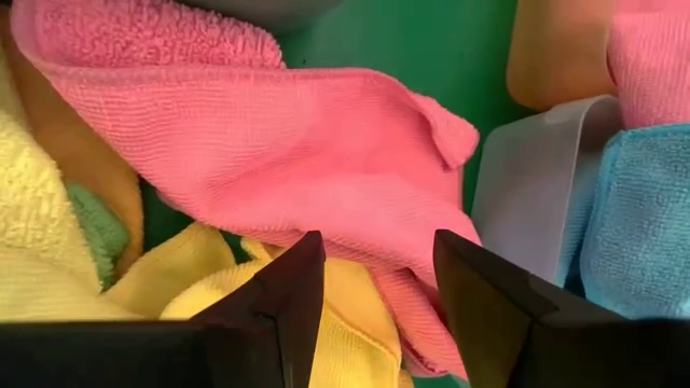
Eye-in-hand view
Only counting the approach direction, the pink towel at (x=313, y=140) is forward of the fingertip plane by 55 millimeters.
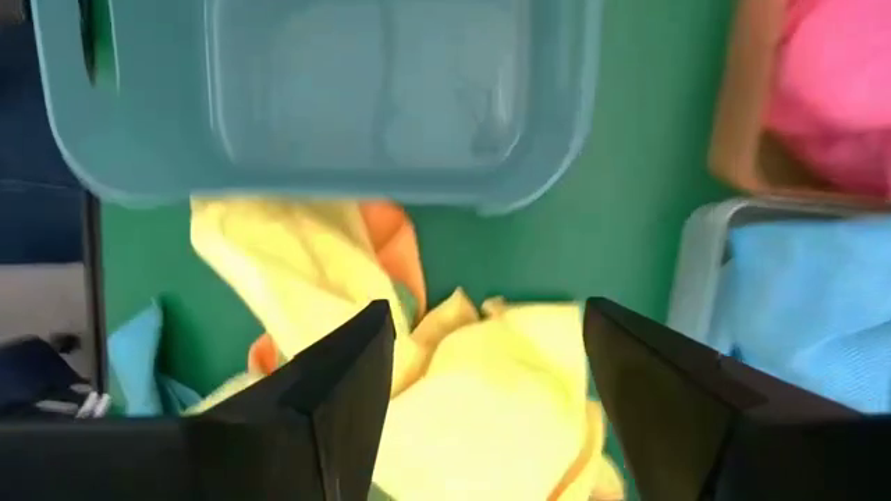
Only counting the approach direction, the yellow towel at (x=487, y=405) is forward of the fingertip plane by 138 millimeters.
